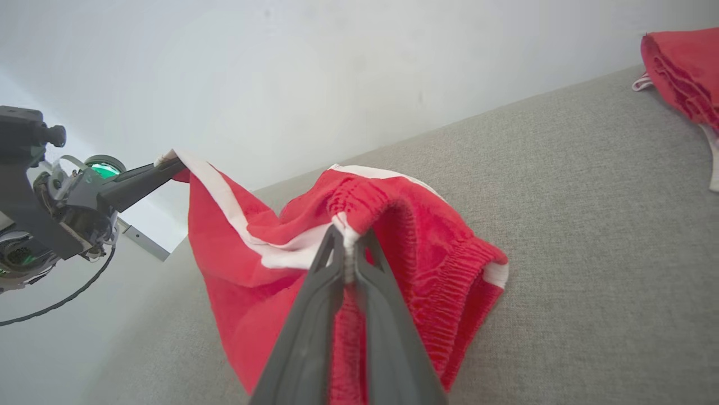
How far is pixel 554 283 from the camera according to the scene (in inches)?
5.97

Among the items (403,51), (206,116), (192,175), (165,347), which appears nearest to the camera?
(192,175)

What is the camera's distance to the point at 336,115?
1.886 ft

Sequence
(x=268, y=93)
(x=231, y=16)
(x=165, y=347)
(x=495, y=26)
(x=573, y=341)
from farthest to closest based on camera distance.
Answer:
1. (x=268, y=93)
2. (x=231, y=16)
3. (x=495, y=26)
4. (x=165, y=347)
5. (x=573, y=341)

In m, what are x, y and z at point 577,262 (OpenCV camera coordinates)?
(0.125, 0.022, 0.153)

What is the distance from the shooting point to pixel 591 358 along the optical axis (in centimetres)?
12.3

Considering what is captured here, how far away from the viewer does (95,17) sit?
1.924 feet

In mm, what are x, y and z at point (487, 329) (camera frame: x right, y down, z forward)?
(74, 61, 155)

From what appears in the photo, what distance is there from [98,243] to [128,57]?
664 millimetres

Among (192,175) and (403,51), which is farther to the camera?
(403,51)

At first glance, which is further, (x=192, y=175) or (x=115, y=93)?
(x=115, y=93)

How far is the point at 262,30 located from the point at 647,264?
62.3cm

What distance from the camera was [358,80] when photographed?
0.511 m

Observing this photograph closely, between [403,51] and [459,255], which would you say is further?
[403,51]

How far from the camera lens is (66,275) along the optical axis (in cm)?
88.0

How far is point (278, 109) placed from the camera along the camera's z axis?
60.9 cm

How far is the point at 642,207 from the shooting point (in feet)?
0.502

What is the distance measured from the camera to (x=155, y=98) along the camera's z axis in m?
0.705

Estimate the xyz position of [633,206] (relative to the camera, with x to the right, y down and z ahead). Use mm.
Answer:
(165, -11, 157)

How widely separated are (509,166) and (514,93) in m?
0.296

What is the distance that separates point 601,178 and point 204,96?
764 mm

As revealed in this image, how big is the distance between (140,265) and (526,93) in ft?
4.676

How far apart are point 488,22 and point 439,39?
0.072 m
